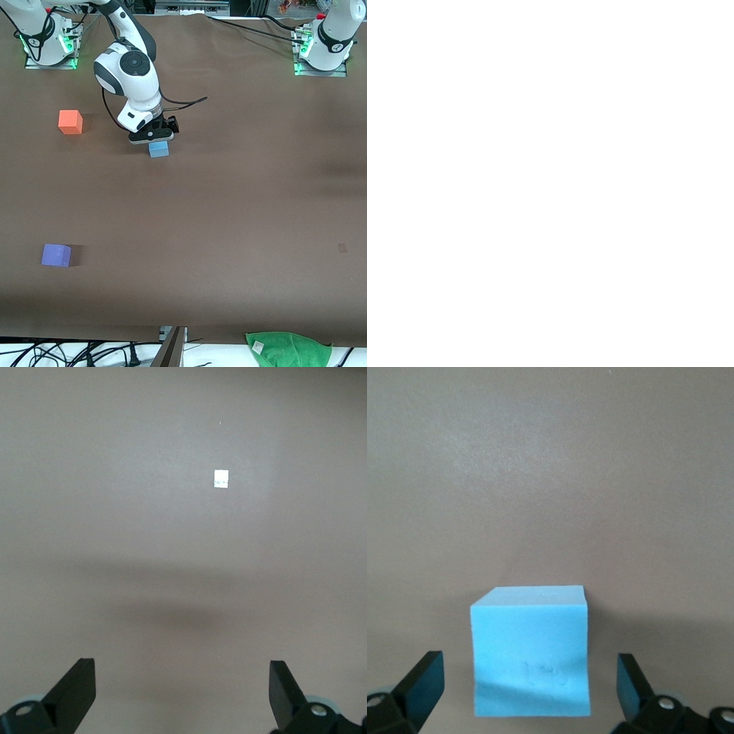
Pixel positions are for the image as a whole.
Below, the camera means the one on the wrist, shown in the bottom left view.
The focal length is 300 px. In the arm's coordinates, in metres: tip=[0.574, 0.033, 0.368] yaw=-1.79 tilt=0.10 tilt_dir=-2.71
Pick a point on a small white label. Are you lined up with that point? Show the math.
Small white label: pixel (221, 478)
Where the gripper would land: (183, 553)
Offset right in the image ≈ 0.070 m
Offset up in the image ≈ 0.130 m
Image right, in the arm's axes = (cos(yaw), sin(yaw)) = (cos(-1.79), sin(-1.79)) = (-0.217, -0.976)
Image up, in the arm's axes = (-sin(yaw), cos(yaw)) = (0.976, -0.217)
Move = offset right × image right + offset up × image up = 0.070 × (-0.217, -0.976) + 0.130 × (0.976, -0.217) = (0.112, -0.097) m
New position = tip + move = (0.574, 0.033) + (0.112, -0.097) = (0.686, -0.064) m
Length of the move = √(0.112² + (-0.097)²) = 0.148 m
Lined up (within 0.02 m)? 0.148 ≥ 0.02, so no
